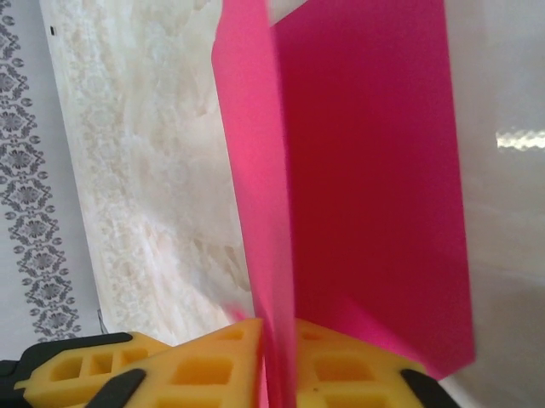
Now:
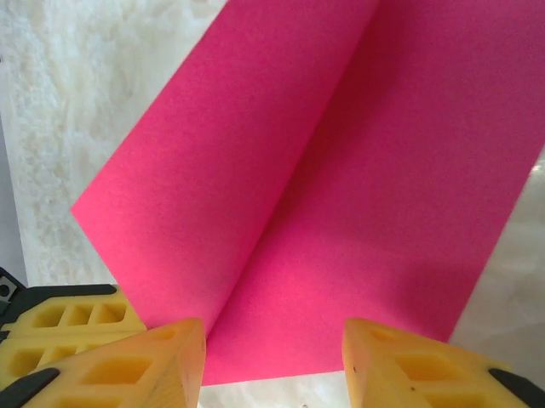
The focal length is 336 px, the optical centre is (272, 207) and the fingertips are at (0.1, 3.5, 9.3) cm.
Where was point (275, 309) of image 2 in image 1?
out of view
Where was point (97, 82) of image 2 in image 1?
[158, 83]
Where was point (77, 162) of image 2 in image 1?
[136, 169]
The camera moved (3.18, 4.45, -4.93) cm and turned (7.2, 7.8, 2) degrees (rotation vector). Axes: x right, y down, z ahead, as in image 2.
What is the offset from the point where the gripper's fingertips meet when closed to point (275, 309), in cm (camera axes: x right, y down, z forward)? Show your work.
Match in image 1: out of view, so can't triangulate
Depth by eye ≈ 13.4 cm
Right of the camera = (x − centre x) × depth / focal length = (275 − 272) × 13.4 / 336 = 0.1 cm
Down from the camera = (y − centre y) × depth / focal length = (309 − 207) × 13.4 / 336 = 4.1 cm
Offset = (right, down, depth) − fingertips = (0.1, 4.1, 13.4) − (0.1, 3.5, 9.3) = (0.0, 0.6, 4.1) cm
Between the fingers? no
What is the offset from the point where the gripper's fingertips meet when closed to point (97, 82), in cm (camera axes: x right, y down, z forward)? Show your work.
Match in image 1: (158, 83)
Lens distortion: small
Without the rotation = (158, 83) rotated by (-7.2, -7.8, -2) degrees = (106, 128)
Shift in y = 128 − 82 = 46 px
Pixels from centre = 128 − 207 = -79 px
Depth = (focal length × move down − pixels from centre × move ahead) / shift = (336 × 4.45 − (-79) × (-4.93)) / 46 = (1495.2 − 389.47) / 46 = 1105.73 / 46 = 24.0 cm
Right of the camera ≈ -12.6 cm
Down from the camera ≈ -9.1 cm
Offset = (right, down, depth) − fingertips = (-12.6, -9.1, 24.0) − (0.1, 3.5, 9.3) = (-12.7, -12.6, 14.7) cm
Between the fingers? no
